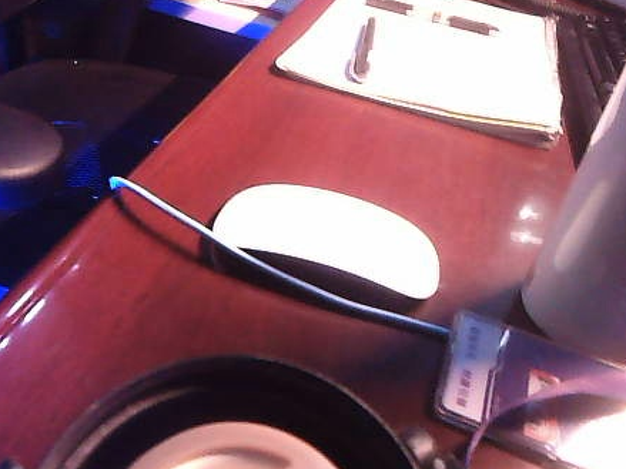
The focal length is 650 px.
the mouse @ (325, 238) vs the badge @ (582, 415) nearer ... badge
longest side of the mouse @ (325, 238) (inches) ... 4.5
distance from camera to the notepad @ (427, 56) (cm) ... 56.5
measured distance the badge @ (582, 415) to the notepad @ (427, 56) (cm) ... 37.3
